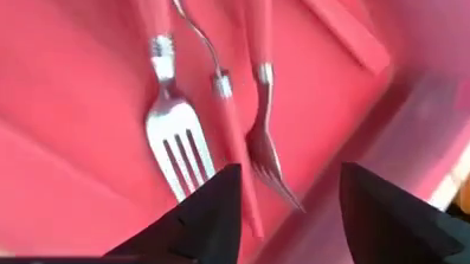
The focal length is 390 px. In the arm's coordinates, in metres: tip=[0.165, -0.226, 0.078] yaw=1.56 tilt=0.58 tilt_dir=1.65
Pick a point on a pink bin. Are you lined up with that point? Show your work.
Pink bin: pixel (1, 37)
Going straight down, the gripper lands at: (181, 103)
Gap right in the picture: about -0.064 m
Gap up in the picture: about 0.034 m
Picture right, in the arm's axes = (cos(yaw), sin(yaw)) = (cos(1.56), sin(1.56)) = (0.011, 1.000)
Picture up, in the arm's axes = (-sin(yaw), cos(yaw)) = (-1.000, 0.011)
Move = gap right * picture right + gap up * picture up = -0.064 * (0.011, 1.000) + 0.034 * (-1.000, 0.011) = (-0.035, -0.064) m
Goal = tip + move = (0.165, -0.226) + (-0.035, -0.064) = (0.130, -0.290) m
Distance to move = sqrt((-0.035)^2 + (-0.064)^2) = 0.073 m
Lined up (within 0.02 m)? 0.073 >= 0.02, so no
